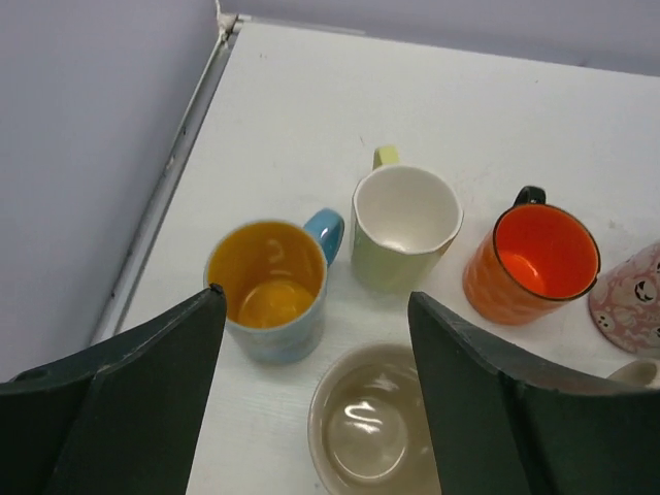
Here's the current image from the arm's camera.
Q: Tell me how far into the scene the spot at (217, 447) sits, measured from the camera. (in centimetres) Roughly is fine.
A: 33 cm
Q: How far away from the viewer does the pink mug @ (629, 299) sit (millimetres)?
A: 341 mm
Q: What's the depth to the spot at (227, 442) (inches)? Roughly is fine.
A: 13 in
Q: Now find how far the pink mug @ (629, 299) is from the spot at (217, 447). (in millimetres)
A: 369 mm
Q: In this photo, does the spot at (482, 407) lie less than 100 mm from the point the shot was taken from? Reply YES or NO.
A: YES
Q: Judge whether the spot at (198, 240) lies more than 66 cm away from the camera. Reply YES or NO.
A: NO
